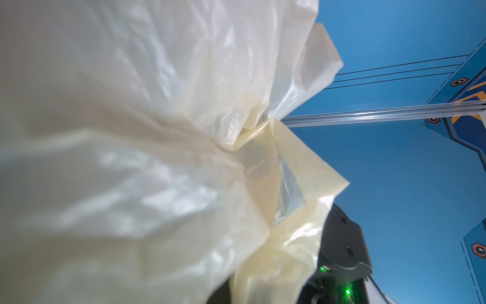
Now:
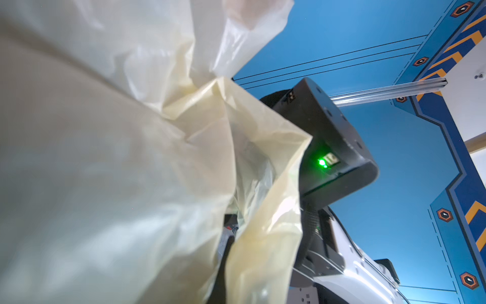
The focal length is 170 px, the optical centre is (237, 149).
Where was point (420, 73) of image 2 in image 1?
[457, 94]
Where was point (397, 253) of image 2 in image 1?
[422, 286]
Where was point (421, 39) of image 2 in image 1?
[462, 58]
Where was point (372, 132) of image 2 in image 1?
[398, 151]
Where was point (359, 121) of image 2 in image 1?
[385, 139]
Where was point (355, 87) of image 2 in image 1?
[382, 103]
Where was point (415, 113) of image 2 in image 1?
[449, 136]
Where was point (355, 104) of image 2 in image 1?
[381, 121]
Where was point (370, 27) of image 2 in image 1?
[406, 44]
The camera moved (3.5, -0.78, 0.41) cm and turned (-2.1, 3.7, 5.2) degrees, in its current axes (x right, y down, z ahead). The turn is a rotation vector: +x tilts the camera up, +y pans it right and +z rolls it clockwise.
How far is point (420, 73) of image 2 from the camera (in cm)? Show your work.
Same point in image 1: (457, 94)
Lens distortion: small, but non-square pixels can throw off triangulation
Depth by eye ≈ 73.7 cm
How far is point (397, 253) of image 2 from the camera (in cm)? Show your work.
Same point in image 1: (422, 286)
Lens distortion: small, but non-square pixels can throw off triangulation
Depth by eye ≈ 65.2 cm
